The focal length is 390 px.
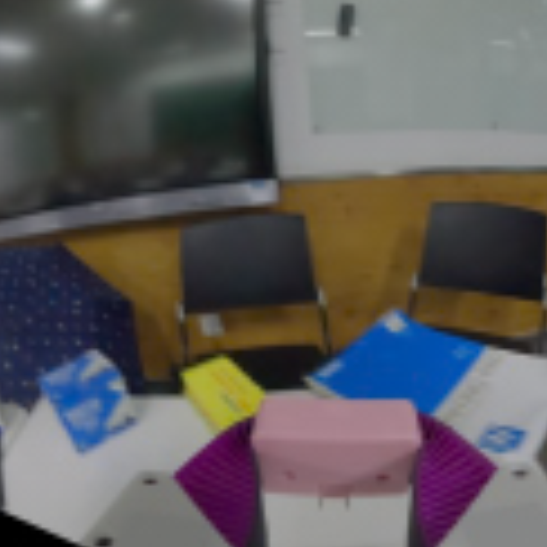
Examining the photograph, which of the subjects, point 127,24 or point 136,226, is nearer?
point 127,24

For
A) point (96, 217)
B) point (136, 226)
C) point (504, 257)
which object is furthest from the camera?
point (136, 226)

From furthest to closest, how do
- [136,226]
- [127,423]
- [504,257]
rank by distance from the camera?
[136,226] → [504,257] → [127,423]

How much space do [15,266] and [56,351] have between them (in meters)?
0.36

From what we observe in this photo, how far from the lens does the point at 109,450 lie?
460 mm

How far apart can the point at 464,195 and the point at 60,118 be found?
5.359ft

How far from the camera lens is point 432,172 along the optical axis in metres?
1.40

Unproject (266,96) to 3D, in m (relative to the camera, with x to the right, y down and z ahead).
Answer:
(-0.038, -0.589, 1.222)

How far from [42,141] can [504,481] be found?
5.385 ft

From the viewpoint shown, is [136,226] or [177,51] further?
[136,226]

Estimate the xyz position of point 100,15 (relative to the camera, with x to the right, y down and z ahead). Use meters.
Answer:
(-0.681, -0.917, 1.092)

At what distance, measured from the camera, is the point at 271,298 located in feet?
4.20

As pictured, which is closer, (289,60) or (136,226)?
(289,60)

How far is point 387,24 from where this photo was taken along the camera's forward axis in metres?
1.20

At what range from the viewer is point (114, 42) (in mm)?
1138

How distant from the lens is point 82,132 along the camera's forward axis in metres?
1.26

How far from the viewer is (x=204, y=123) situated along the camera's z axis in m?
1.26

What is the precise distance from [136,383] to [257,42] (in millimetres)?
1262

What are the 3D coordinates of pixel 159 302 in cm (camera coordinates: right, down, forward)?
(-48.8, 12.3, 161.6)

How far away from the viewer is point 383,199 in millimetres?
1461

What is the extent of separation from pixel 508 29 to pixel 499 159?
0.58m

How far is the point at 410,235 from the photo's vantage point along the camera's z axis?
1.51m

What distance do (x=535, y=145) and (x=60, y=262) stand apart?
6.443ft
